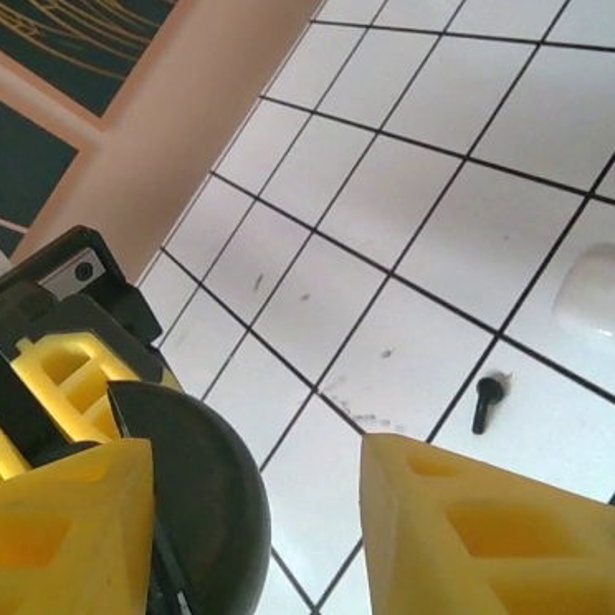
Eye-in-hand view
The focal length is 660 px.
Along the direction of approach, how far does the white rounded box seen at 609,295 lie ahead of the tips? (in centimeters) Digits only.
23.4

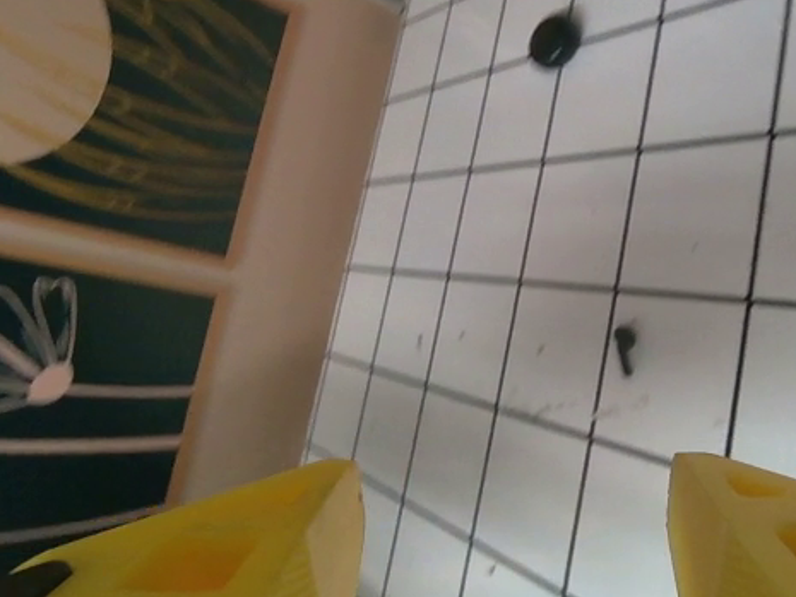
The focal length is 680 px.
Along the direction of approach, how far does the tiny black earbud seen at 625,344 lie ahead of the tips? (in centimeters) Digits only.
29.3

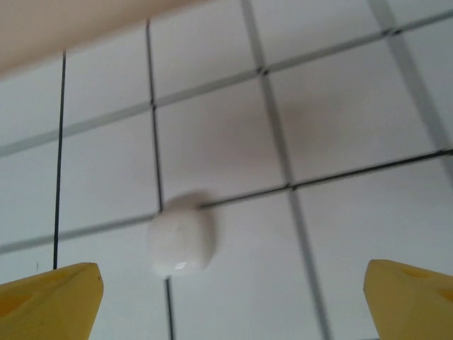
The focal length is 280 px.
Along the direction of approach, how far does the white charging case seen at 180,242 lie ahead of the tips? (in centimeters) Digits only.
8.5

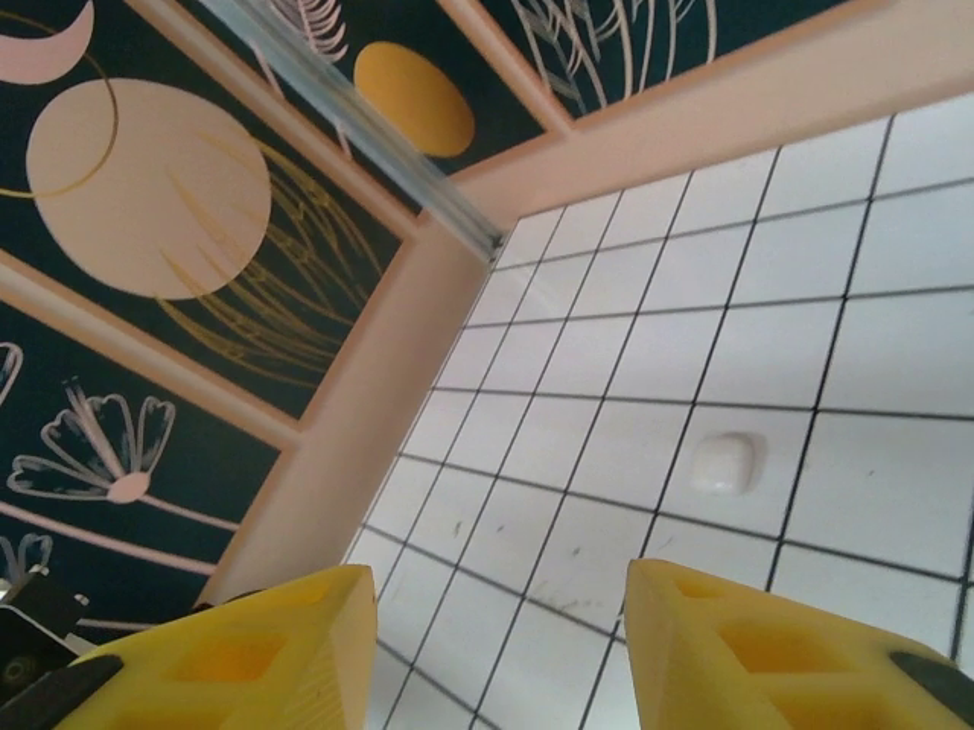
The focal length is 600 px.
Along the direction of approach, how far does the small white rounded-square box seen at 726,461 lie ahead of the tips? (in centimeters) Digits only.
30.6

